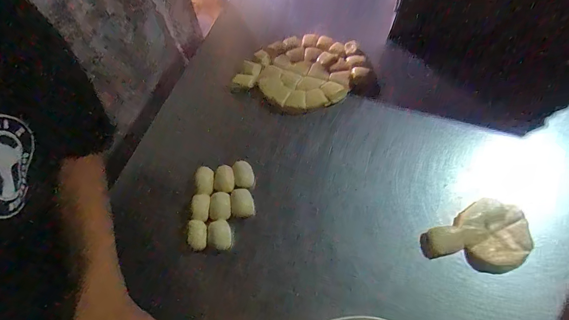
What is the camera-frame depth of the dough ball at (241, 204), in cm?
50.1
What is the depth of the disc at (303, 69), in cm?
61.2
